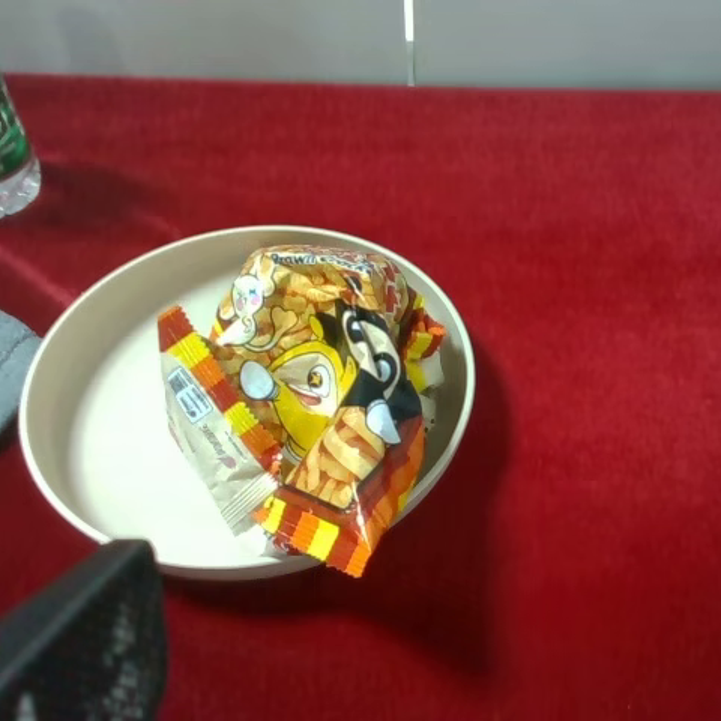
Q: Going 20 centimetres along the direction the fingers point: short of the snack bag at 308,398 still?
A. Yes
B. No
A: A. Yes
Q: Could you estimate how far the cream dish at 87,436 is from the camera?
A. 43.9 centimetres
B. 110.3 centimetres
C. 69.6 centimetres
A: A. 43.9 centimetres
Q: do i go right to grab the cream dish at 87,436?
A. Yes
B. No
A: B. No
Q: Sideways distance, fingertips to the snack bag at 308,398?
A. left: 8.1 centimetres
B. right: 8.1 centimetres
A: A. left: 8.1 centimetres
